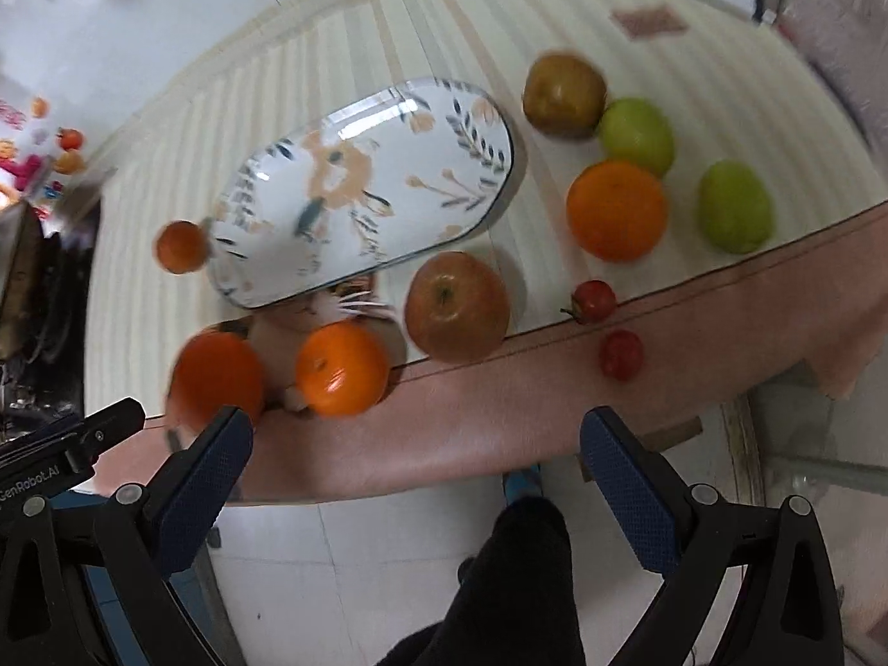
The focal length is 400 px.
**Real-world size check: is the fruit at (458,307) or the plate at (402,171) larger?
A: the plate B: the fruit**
A

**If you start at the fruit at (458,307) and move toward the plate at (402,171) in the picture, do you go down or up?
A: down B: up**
B

